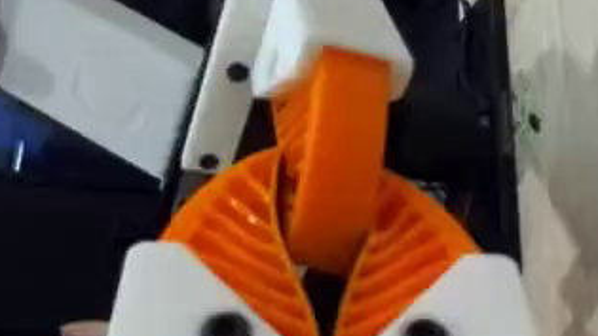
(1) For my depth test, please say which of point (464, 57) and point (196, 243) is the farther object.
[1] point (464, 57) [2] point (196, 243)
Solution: [1] point (464, 57)
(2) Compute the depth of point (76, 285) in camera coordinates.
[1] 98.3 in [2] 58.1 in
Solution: [2] 58.1 in
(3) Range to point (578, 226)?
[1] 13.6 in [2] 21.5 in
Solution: [1] 13.6 in
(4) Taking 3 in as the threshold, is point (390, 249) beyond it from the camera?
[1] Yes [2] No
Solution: [1] Yes
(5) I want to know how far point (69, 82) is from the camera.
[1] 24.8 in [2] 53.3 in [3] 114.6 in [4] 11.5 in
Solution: [4] 11.5 in
